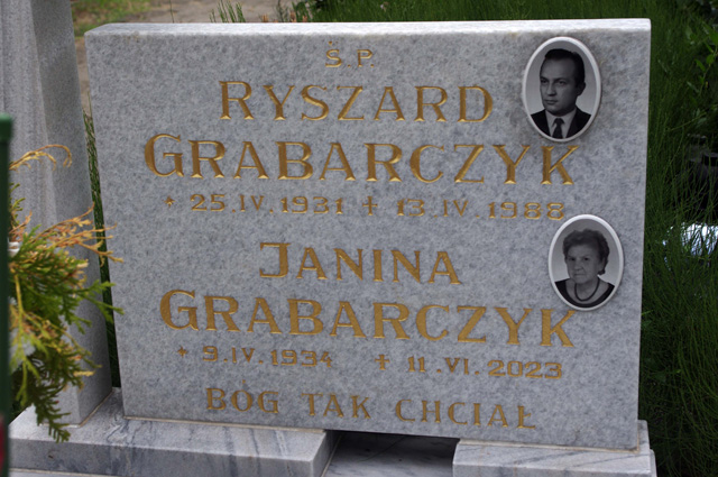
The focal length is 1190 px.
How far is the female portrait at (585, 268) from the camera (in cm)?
174.1
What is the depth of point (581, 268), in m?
1.736
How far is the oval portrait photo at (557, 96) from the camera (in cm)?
167.8
